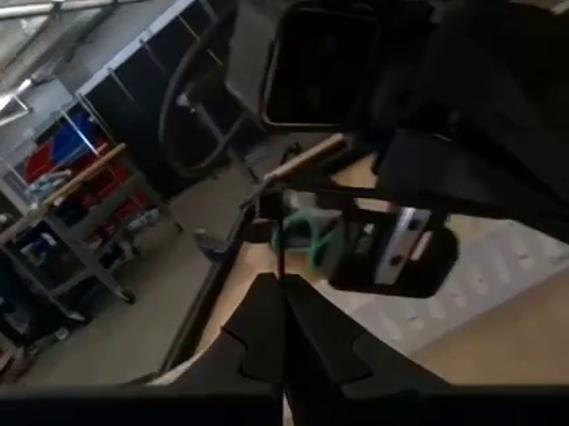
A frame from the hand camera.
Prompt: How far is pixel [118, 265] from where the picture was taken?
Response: Roughly 385.3 cm.

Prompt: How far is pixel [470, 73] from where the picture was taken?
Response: Roughly 14.1 cm.

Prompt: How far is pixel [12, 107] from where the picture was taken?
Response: Roughly 447.0 cm.

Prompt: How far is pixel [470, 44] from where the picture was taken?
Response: Roughly 14.1 cm.

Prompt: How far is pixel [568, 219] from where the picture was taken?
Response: Roughly 11.7 cm.

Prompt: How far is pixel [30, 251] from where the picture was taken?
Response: Roughly 323.1 cm.

